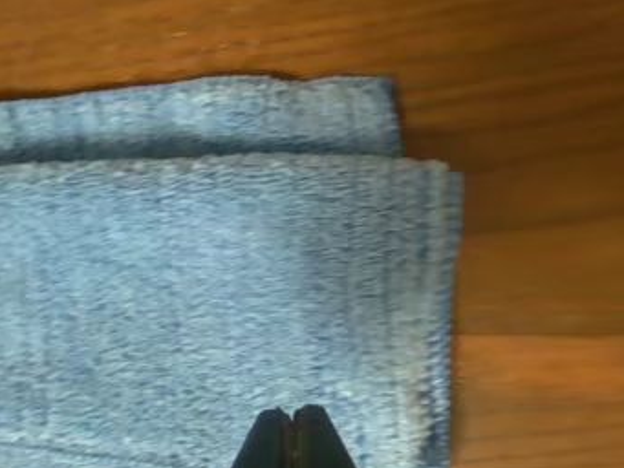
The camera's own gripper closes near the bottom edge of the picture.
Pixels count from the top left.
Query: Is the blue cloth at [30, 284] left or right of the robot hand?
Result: Left
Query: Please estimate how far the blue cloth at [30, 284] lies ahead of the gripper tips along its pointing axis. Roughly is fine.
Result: 9 centimetres
